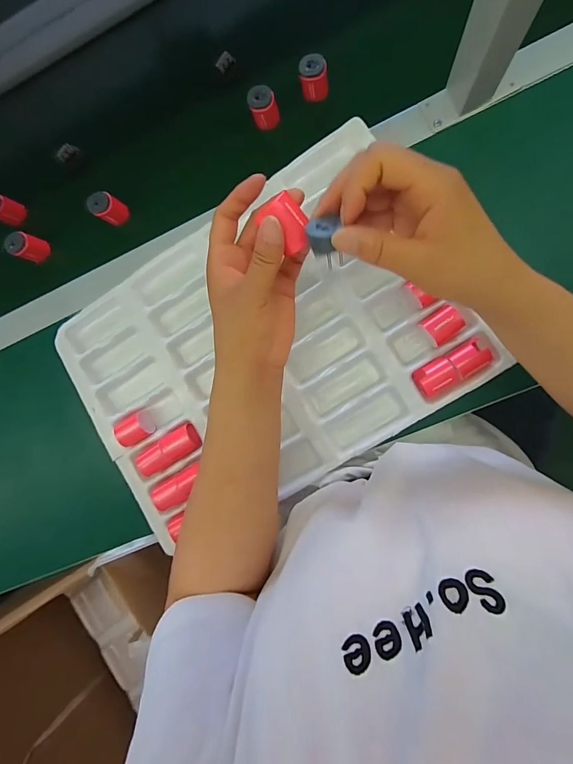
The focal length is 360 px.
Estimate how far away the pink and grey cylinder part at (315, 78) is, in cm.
42.4
